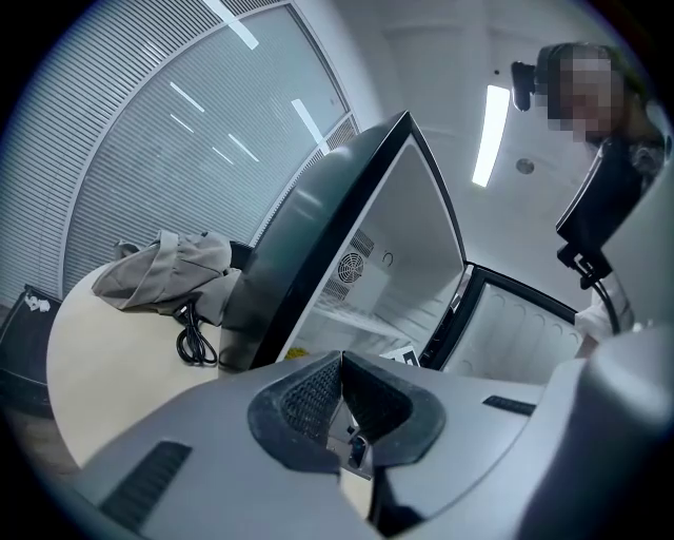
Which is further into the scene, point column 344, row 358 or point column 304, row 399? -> Point column 344, row 358
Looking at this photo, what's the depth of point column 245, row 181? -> 871 millimeters
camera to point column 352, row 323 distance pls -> 234 millimeters
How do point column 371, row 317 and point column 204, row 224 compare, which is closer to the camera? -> Point column 371, row 317
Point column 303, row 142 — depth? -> 1016 millimeters
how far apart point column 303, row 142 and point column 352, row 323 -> 1352 millimeters
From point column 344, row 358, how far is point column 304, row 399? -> 37 millimeters
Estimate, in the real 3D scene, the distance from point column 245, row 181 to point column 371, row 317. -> 1090 millimeters
